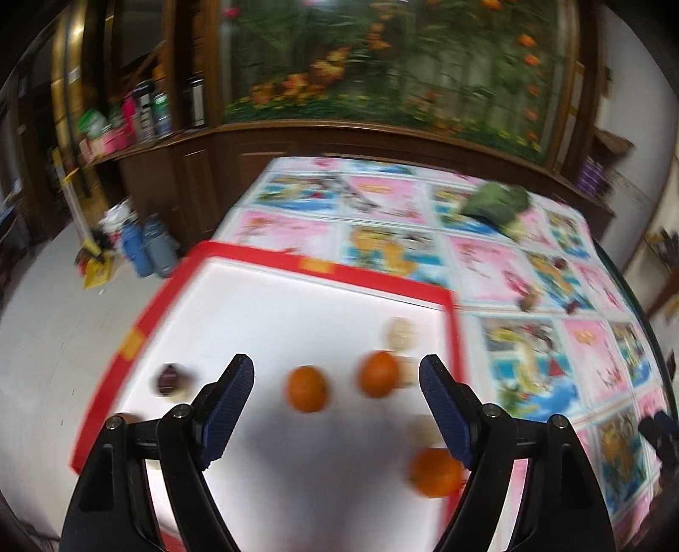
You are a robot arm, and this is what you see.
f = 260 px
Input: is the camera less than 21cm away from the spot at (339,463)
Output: yes
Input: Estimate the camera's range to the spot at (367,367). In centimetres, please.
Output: 16.3cm
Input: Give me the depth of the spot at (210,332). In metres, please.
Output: 0.197m
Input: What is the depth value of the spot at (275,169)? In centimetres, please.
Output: 44.8cm
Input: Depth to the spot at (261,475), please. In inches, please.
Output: 5.0in
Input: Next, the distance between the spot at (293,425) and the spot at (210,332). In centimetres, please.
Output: 10.2cm
